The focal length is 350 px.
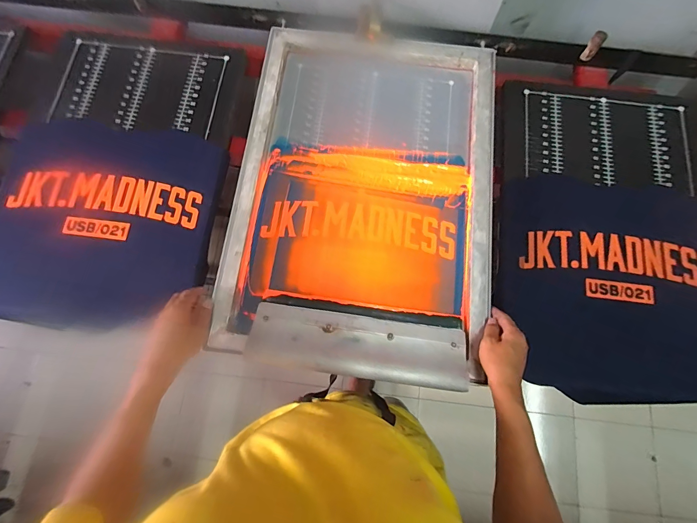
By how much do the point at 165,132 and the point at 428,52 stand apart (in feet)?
1.834

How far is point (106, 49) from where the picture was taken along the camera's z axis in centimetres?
73.6

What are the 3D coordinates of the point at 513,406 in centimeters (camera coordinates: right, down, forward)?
(22.3, 19.6, 47.0)

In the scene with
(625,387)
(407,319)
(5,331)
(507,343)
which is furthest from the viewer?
(5,331)

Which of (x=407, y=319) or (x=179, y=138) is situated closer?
(x=407, y=319)

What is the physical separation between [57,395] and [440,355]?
1.621 meters

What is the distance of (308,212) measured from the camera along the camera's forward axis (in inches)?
25.52

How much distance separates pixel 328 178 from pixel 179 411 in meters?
1.070

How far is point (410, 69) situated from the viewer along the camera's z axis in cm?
72.7

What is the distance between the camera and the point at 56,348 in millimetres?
1429

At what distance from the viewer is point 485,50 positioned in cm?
71.1

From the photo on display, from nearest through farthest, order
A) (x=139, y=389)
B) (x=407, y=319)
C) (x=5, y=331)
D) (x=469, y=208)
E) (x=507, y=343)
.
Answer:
1. (x=139, y=389)
2. (x=507, y=343)
3. (x=407, y=319)
4. (x=469, y=208)
5. (x=5, y=331)

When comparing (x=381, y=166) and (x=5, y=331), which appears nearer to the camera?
(x=381, y=166)

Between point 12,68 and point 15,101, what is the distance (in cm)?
7.5

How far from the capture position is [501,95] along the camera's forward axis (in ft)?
2.376

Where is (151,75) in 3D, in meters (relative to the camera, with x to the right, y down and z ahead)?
(-0.410, -0.387, 0.725)

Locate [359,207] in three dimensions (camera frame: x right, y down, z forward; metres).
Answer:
(0.022, -0.101, 0.653)

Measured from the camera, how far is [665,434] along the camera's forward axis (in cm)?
122.3

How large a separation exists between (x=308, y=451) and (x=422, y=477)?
0.117 meters

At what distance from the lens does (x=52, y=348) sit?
4.683 ft

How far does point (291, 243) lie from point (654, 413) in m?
1.455

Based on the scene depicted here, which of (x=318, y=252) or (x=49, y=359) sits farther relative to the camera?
(x=49, y=359)

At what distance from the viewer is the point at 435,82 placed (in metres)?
0.719
